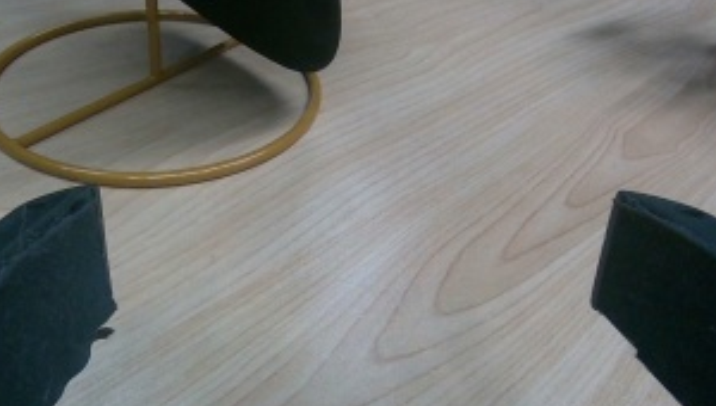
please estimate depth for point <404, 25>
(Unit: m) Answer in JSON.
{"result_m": 0.347}
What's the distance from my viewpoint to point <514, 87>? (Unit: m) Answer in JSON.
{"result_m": 0.301}
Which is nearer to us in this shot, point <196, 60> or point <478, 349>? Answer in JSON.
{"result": "point <478, 349>"}
